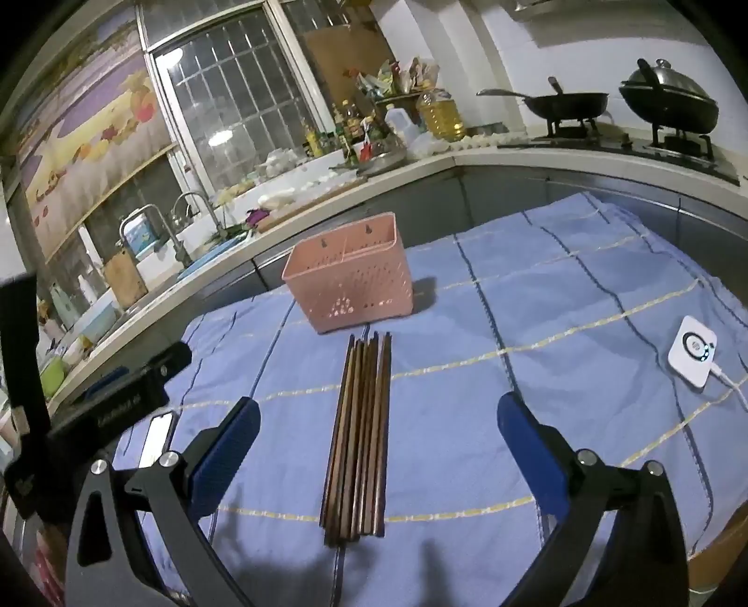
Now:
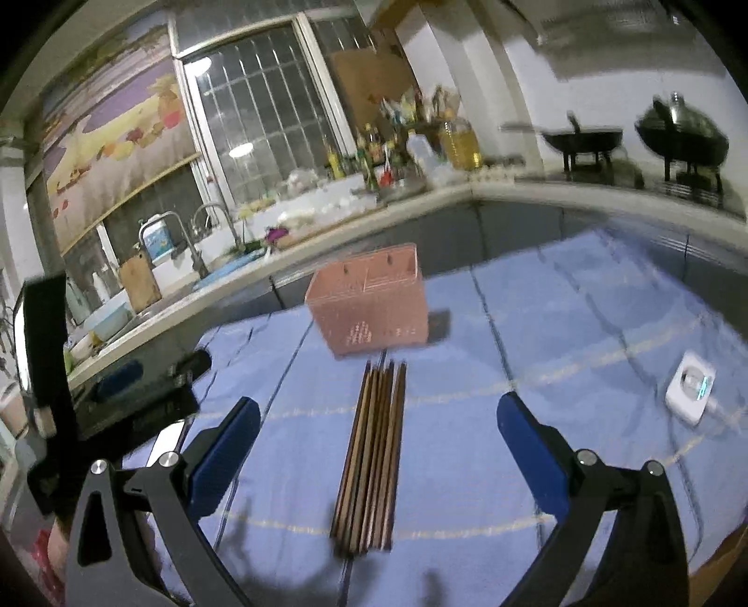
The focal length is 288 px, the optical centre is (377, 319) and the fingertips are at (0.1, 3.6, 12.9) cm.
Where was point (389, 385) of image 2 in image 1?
[373, 360]
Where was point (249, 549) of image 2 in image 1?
[242, 540]
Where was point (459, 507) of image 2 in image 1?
[453, 486]
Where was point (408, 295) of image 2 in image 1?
[390, 265]
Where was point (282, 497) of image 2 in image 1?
[270, 483]
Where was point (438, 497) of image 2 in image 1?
[430, 476]
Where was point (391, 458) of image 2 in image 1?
[379, 437]
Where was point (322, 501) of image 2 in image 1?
[310, 486]
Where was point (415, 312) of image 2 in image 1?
[398, 282]
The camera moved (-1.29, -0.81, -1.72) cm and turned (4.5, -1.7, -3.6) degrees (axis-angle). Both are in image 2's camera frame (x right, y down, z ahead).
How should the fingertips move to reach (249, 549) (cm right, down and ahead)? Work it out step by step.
In image 1: (242, 540)
Lens distortion: too large to triangulate
Depth by eye ~ 20.3 cm
Right of the camera ~ -13.2 cm
Down from the camera ~ 23.9 cm
From the fingertips = (right, down, depth) - fingertips = (-13.2, 23.9, 20.3) - (0.1, 3.6, 12.9) = (-13.3, 20.3, 7.4) cm
Is that point where the fingertips would close? no
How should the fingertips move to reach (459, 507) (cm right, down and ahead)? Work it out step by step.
In image 1: (453, 486)
Lens distortion: too large to triangulate
Depth by eye ~ 20.3 cm
Right of the camera ~ 7.1 cm
Down from the camera ~ 16.3 cm
From the fingertips = (right, down, depth) - fingertips = (7.1, 16.3, 20.3) - (0.1, 3.6, 12.9) = (7.0, 12.7, 7.4) cm
Is that point where the fingertips would close? no
